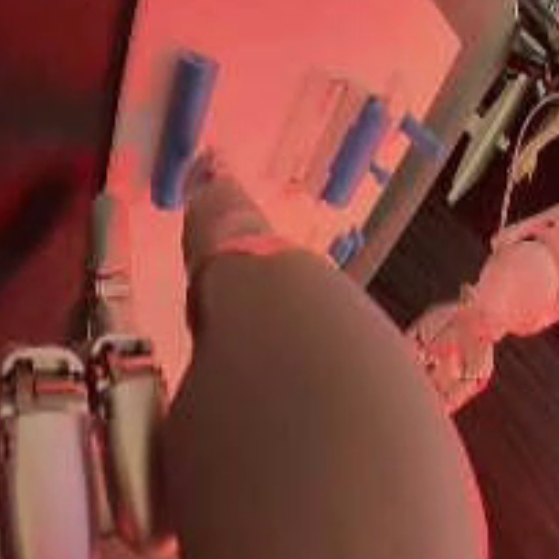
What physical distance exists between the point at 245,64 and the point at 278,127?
0.05 meters

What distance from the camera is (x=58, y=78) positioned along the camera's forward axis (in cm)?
8.9

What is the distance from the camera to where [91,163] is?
0.392 feet

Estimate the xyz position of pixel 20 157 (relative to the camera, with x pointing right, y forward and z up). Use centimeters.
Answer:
(-7.8, 9.3, 3.2)

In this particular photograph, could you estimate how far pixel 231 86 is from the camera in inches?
5.81

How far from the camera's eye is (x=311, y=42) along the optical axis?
0.17 meters

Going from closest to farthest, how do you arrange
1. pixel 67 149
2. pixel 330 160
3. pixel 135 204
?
pixel 67 149
pixel 135 204
pixel 330 160

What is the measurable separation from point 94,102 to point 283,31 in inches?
3.46

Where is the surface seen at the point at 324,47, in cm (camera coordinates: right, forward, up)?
(2.7, 18.2, 9.6)

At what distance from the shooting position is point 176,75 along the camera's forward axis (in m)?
0.12

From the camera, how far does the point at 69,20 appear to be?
82 millimetres

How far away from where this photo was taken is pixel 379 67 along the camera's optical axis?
0.24 m

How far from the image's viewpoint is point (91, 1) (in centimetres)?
8.4

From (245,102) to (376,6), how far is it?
104 millimetres

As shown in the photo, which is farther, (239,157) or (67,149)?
(239,157)

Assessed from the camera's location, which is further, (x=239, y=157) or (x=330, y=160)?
(x=330, y=160)

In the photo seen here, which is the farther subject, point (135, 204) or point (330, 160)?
point (330, 160)

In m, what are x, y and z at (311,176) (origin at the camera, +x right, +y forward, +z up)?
(0.023, 0.258, 0.057)

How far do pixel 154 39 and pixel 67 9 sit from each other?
3.2cm

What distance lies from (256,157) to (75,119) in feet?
0.35

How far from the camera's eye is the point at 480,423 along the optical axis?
1.55 m

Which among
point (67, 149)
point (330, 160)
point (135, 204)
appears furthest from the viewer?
point (330, 160)

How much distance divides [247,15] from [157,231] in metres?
0.09
